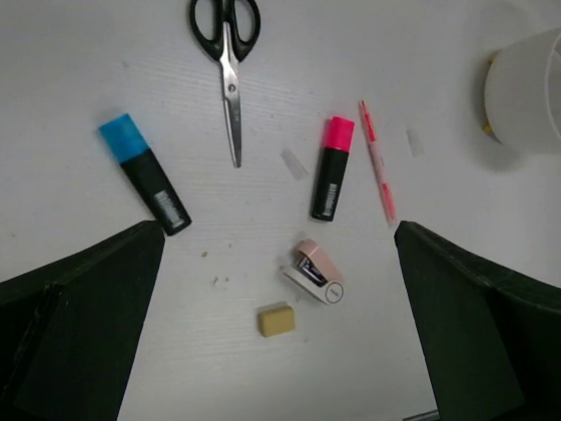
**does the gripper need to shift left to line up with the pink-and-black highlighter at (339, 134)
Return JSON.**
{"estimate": false}

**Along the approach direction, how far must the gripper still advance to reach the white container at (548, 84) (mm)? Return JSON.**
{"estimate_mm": 293}

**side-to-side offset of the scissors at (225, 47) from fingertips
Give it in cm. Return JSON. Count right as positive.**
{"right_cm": -5.4}

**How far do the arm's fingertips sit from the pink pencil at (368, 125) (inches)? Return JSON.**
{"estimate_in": 11.7}

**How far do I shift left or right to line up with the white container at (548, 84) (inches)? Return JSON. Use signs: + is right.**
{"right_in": 11.9}

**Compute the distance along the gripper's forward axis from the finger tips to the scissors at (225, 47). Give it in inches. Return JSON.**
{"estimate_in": 9.2}

